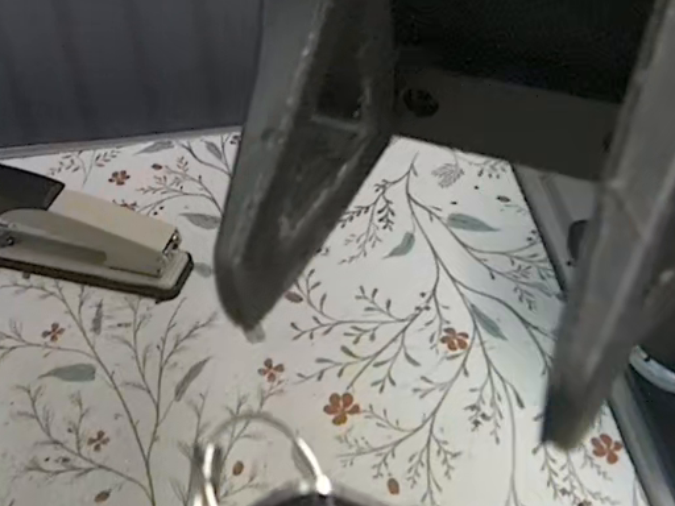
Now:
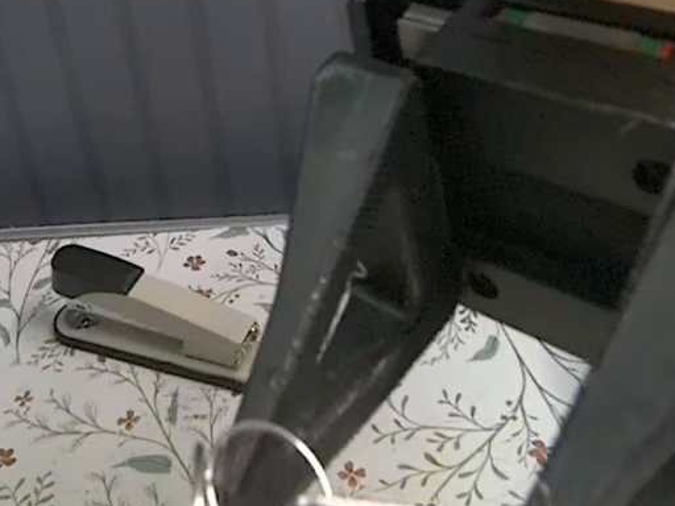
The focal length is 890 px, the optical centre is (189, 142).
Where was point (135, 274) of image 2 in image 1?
[56, 189]
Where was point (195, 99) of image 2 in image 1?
[116, 15]
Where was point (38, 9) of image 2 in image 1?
out of view
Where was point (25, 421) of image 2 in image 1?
out of view
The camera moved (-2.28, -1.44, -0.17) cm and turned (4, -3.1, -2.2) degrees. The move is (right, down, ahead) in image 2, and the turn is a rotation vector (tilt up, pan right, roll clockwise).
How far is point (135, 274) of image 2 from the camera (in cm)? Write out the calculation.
Match in image 1: (56, 189)
Lens distortion: small, but non-square pixels can throw off triangulation
Depth ≈ 58.4 cm
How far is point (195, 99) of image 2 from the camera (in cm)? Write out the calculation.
Match in image 1: (116, 15)
Lens distortion: small, but non-square pixels can throw off triangulation
Depth ≈ 72.9 cm
